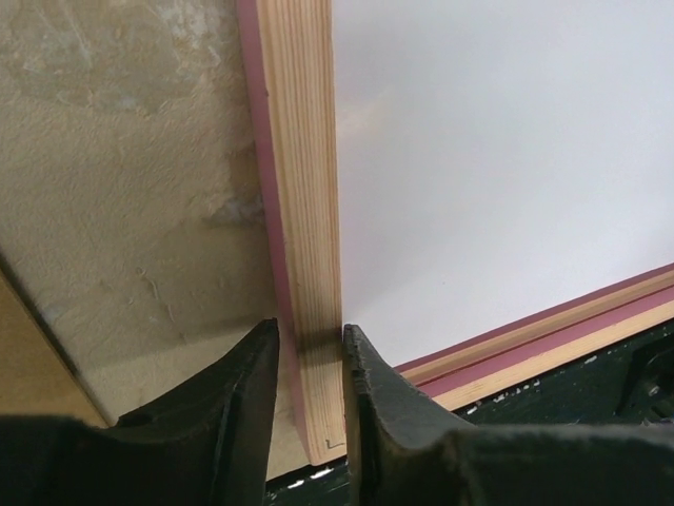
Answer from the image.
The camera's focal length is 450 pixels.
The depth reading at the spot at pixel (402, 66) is 12.2 centimeters.
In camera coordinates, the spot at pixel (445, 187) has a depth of 15.2 centimeters.
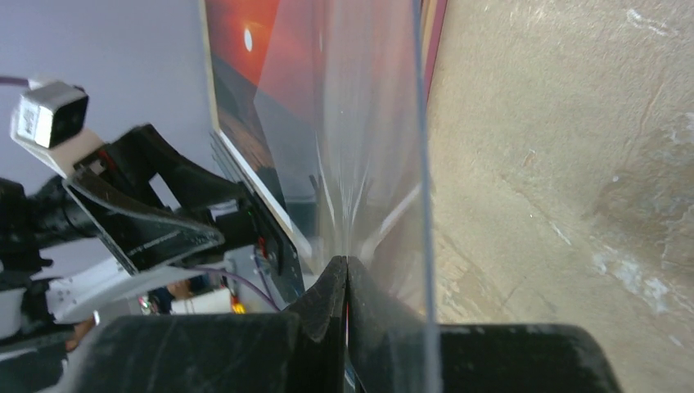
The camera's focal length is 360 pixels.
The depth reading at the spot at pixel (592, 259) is 14.9 centimeters.
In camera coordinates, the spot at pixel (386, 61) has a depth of 23.0 centimeters.
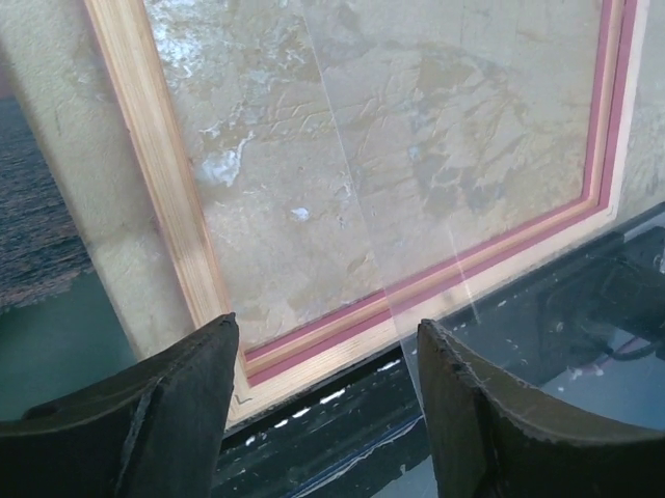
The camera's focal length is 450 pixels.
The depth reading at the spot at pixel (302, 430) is 28.2 centimeters.
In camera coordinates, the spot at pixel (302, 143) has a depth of 21.6 centimeters.
